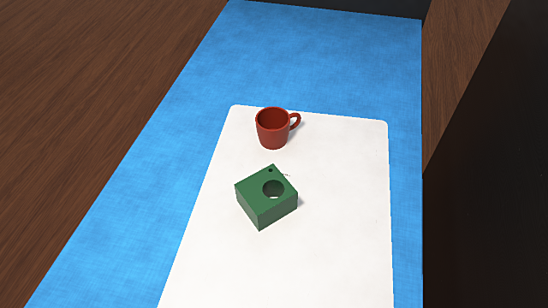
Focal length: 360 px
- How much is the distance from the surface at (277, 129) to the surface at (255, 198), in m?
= 0.164
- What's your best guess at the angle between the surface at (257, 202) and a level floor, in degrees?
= 0
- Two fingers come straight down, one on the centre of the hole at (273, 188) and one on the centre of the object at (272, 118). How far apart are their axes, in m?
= 0.171
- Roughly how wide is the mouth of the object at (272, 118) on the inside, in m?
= 0.065
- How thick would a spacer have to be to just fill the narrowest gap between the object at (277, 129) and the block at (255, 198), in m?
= 0.075
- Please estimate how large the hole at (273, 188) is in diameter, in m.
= 0.040
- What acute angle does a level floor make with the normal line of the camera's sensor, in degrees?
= 51
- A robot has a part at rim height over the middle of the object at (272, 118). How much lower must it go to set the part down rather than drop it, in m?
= 0.060
